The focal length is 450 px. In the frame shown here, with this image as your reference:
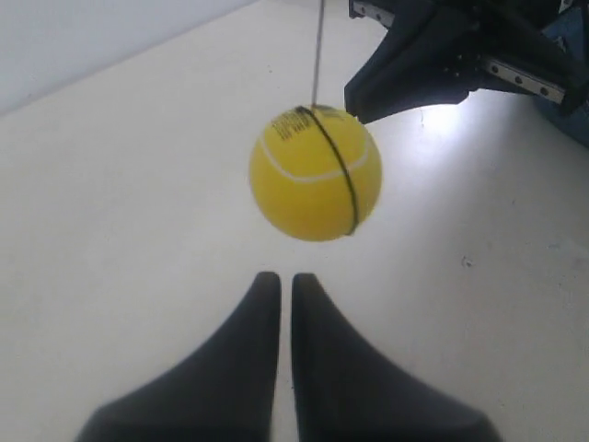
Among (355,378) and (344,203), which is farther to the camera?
(344,203)

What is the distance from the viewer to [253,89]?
22.75 inches

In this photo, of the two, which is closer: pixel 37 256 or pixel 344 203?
pixel 344 203

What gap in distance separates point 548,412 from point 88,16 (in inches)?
23.57

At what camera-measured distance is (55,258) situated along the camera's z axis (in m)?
0.337

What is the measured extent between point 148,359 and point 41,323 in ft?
0.250

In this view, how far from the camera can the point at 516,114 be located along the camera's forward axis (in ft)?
1.847

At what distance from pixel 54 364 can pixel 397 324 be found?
217mm

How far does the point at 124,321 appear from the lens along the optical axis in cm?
29.8

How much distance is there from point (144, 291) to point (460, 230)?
261mm

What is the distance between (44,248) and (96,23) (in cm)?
34.3

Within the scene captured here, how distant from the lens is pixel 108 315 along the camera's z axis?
302mm

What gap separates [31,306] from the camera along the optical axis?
30.4 centimetres

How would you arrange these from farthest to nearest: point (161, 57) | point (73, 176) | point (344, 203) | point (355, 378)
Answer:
point (161, 57) > point (73, 176) > point (344, 203) > point (355, 378)

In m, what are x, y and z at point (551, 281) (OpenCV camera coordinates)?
(0.199, 0.062, 0.352)

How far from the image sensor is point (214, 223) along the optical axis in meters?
0.378

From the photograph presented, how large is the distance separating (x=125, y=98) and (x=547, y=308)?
0.477 metres

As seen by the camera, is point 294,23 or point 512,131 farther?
point 294,23

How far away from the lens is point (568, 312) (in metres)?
0.329

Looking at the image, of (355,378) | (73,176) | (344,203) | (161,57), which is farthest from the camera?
(161,57)

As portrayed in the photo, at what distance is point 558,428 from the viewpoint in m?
0.263

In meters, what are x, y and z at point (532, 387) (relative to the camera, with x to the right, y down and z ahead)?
(0.148, 0.115, 0.282)

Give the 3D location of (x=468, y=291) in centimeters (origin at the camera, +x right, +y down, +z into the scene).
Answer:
(13.1, 6.7, 33.9)
